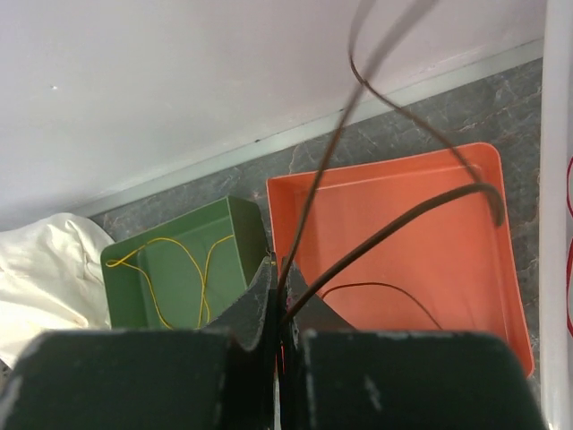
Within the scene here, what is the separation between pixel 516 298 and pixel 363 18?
0.24m

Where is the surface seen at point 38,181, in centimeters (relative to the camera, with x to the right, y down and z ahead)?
(-30.8, -4.3, 43.2)

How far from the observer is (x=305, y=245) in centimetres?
38.3

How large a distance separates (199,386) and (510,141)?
1.214 feet

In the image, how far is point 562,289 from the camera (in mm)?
210

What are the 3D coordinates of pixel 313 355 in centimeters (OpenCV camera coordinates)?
(0.3, 1.3, 3.3)

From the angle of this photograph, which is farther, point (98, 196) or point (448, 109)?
point (98, 196)

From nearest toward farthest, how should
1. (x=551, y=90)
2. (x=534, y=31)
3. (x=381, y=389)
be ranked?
(x=381, y=389) < (x=551, y=90) < (x=534, y=31)

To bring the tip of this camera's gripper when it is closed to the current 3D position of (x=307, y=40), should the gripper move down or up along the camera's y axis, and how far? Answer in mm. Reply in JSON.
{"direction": "up", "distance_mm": 157}

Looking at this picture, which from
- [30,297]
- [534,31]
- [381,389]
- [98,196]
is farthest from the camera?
[98,196]

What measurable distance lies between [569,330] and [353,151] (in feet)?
0.77

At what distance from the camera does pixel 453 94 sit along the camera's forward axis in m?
0.34

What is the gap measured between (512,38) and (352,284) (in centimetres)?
27.5

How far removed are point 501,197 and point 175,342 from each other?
0.30 meters

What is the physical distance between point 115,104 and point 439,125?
304 mm

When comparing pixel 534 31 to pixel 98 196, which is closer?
pixel 534 31

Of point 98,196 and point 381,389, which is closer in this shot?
point 381,389

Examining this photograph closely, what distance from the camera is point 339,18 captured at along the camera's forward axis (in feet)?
0.83

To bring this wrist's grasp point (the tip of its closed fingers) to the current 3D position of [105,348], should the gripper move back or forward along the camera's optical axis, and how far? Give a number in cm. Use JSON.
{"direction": "back", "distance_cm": 11.6}

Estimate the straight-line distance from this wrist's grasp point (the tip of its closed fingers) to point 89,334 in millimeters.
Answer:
117

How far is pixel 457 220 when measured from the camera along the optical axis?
327mm

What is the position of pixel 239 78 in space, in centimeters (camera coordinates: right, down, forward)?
(-4.0, -12.0, 30.5)

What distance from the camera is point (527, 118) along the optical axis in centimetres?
31.6

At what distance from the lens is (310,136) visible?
39.9cm

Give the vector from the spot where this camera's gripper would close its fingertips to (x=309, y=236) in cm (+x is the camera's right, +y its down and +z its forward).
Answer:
(2.9, 0.2, 23.3)

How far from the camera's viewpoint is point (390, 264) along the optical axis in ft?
1.14

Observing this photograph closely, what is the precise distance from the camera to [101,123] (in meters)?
0.33
